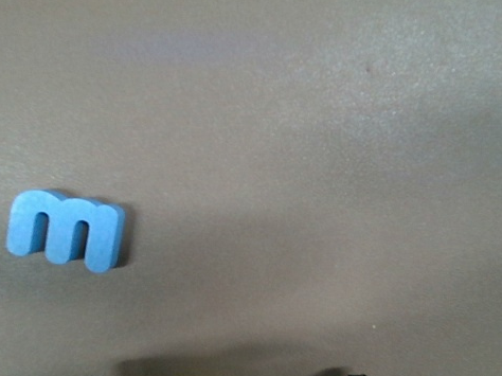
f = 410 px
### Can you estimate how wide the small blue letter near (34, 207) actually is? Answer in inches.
0.9 inches or so.

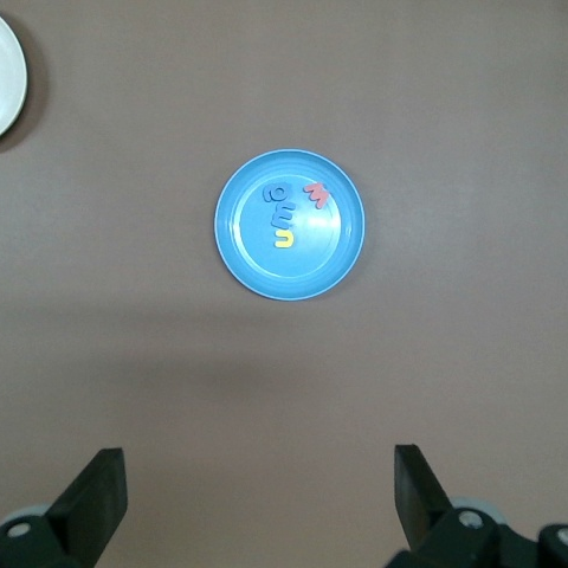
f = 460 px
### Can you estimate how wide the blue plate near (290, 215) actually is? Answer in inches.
7.7 inches or so.

